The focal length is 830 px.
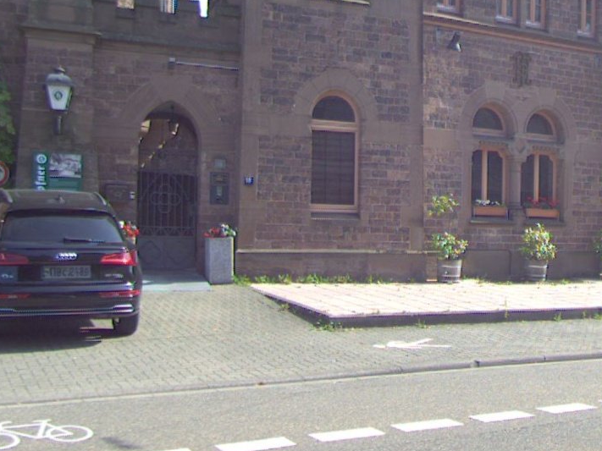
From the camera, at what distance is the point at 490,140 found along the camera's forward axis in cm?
1779

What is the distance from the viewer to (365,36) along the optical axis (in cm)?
1604

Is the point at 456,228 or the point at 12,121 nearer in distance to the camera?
the point at 12,121

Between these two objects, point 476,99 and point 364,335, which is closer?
point 364,335

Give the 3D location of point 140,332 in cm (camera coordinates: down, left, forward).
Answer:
(124, 190, 1044)

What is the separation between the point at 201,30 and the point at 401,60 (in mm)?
3831

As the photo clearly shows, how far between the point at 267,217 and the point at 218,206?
90 centimetres

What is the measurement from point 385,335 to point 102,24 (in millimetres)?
7791

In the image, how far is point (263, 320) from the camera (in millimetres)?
11318

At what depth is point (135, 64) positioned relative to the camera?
15.1 meters

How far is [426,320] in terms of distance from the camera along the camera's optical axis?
12016 mm

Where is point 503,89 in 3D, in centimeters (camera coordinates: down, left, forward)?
(-285, -439, 1765)

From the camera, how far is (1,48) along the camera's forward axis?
14563mm

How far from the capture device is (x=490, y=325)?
1160cm

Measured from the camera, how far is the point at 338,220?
51.8 ft

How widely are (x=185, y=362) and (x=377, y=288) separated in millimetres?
5714

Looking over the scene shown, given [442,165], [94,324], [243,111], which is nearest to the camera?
[94,324]

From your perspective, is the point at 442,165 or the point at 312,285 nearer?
the point at 312,285

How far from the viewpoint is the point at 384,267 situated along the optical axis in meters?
16.1

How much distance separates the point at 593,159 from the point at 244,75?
339 inches

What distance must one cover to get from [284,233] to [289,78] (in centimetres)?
276

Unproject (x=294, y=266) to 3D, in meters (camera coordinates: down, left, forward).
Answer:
(0.74, 0.09, 15.48)

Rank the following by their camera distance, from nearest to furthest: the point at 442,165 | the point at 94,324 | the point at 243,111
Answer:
the point at 94,324 < the point at 243,111 < the point at 442,165
